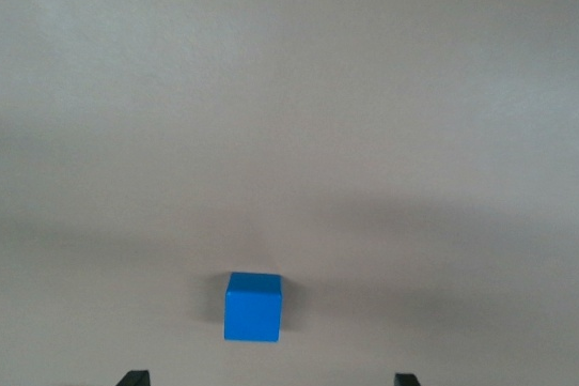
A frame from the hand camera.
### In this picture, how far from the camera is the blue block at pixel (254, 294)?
14.6in

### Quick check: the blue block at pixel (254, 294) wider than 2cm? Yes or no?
yes

